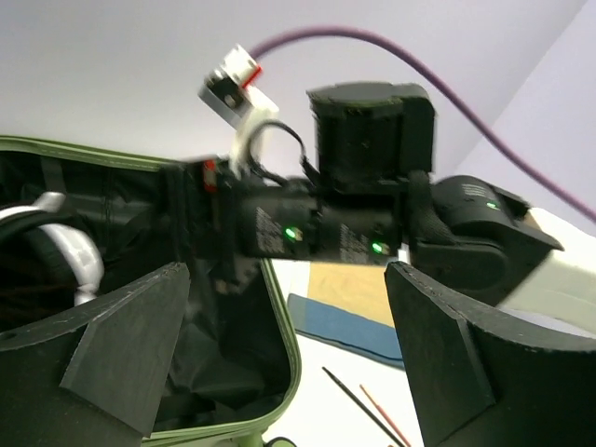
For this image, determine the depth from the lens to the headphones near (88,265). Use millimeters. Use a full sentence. Relative to the camera, the headphones near (88,265) sits at a depth of 366 mm.
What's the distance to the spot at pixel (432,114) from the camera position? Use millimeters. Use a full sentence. The spot at pixel (432,114) sits 193 mm from the camera.
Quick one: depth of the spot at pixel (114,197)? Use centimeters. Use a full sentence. In camera coordinates, the spot at pixel (114,197) has a depth of 56.4 cm.
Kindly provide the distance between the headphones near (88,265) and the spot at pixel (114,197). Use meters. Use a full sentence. The vector from the headphones near (88,265) to the spot at pixel (114,197) has a length of 0.229 m.
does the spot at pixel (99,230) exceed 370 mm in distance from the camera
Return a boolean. true
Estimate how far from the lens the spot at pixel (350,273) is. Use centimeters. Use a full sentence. From the lens, the spot at pixel (350,273) is about 73.1 cm away.
